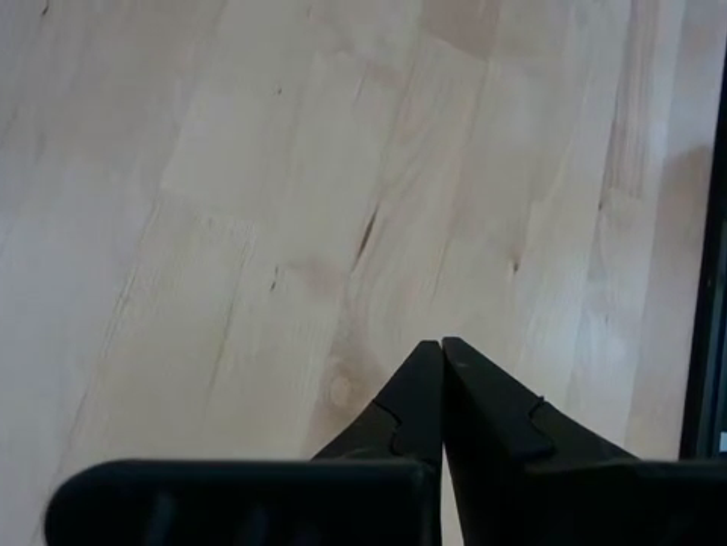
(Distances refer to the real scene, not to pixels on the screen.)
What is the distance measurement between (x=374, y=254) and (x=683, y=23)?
306 millimetres

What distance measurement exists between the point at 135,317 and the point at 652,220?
31.4 centimetres

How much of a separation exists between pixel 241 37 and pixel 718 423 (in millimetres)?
370

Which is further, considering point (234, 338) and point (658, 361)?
point (658, 361)

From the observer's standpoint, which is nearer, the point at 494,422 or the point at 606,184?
the point at 494,422

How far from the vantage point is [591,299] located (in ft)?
0.965

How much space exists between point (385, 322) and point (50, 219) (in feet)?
0.512

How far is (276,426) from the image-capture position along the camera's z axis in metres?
0.229

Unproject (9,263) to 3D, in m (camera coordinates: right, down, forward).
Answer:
(-0.144, -0.004, 0.203)

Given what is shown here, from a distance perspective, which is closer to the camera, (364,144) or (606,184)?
(364,144)

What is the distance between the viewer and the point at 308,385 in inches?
9.26

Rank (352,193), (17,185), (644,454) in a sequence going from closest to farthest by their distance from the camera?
(17,185)
(352,193)
(644,454)

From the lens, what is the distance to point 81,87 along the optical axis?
219 mm

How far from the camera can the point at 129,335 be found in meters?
0.214

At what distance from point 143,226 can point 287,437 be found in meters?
0.116

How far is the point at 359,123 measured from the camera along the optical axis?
0.258 meters

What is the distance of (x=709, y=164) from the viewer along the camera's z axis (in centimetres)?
34.5

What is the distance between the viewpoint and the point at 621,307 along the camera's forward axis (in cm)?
30.2

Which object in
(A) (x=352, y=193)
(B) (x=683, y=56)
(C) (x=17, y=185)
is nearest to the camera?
(C) (x=17, y=185)

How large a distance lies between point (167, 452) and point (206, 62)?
7.08 inches

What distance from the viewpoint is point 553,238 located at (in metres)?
0.290

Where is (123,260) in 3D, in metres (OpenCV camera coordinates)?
(-0.104, -0.005, 0.217)

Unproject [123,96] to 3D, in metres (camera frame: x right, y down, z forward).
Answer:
(-0.108, -0.079, 0.224)
